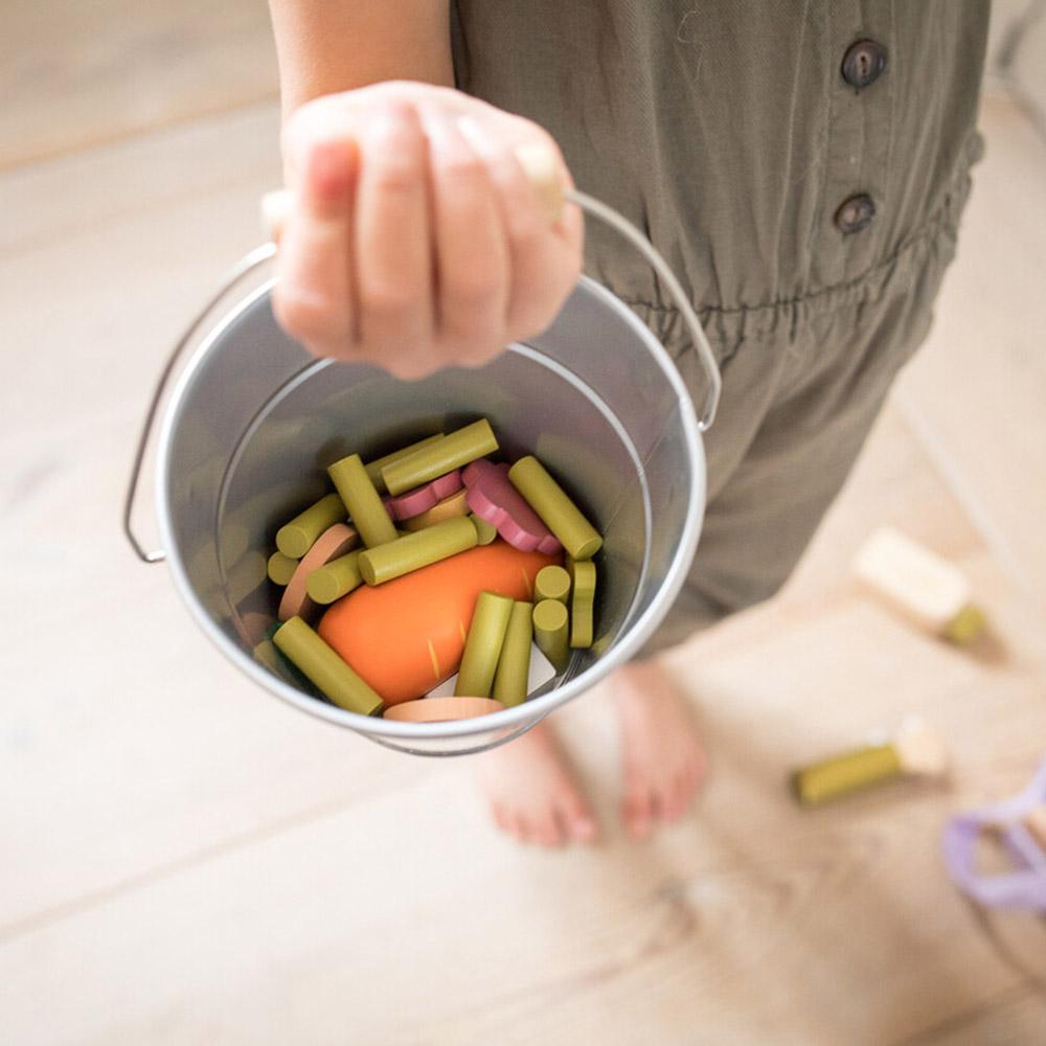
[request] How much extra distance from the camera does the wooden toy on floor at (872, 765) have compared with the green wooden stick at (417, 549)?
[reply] 10.9 inches
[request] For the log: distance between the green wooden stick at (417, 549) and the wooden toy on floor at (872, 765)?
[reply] 14.7 inches
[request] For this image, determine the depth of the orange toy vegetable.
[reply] 21.2 inches
